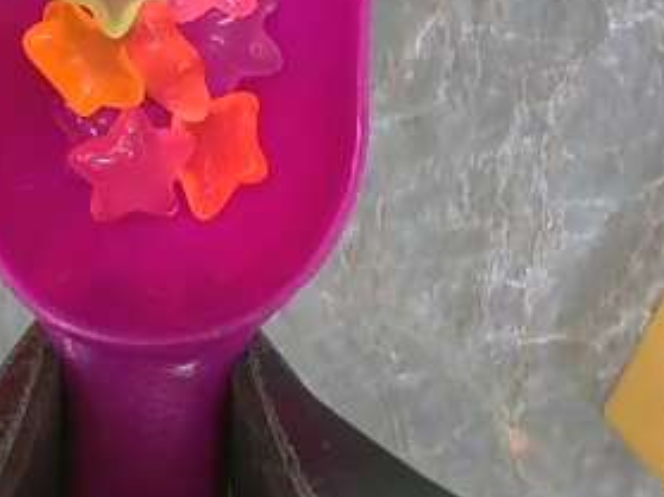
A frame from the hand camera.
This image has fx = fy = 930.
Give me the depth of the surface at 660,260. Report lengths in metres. 0.438
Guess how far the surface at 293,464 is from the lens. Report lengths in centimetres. 9.0
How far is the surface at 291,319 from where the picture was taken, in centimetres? 38.9
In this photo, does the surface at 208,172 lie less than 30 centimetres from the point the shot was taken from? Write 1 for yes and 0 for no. 1
